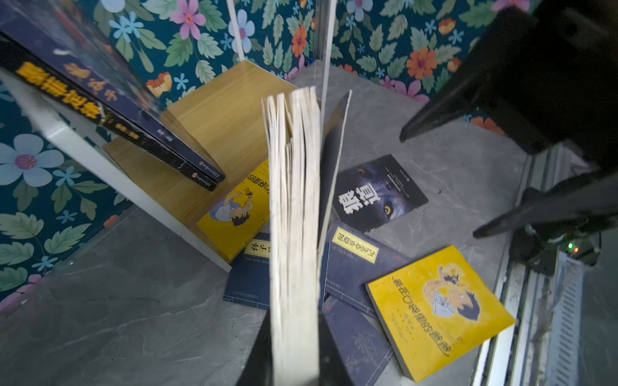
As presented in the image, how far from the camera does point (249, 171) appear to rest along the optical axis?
11.97 inches

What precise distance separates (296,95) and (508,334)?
21.29 inches

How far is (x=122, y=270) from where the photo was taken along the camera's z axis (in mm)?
439

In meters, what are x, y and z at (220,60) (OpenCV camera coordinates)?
(-0.204, -0.326, 0.560)

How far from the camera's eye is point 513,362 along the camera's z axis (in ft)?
1.174

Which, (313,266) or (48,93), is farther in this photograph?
(48,93)

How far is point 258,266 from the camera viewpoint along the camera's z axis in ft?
1.382

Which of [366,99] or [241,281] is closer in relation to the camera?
[241,281]

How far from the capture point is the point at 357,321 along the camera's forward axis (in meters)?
0.382

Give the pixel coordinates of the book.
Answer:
[294,200]

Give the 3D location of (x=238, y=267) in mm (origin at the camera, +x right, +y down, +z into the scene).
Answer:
(-117, 135, 425)

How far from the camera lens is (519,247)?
45.0cm

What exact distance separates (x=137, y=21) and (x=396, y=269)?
0.653 meters

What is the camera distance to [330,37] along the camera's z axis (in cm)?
28.8

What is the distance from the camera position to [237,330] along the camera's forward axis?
0.383 meters

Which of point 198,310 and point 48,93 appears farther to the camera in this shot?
point 198,310

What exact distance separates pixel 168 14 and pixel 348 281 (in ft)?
1.977

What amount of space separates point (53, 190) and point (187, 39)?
38.4cm
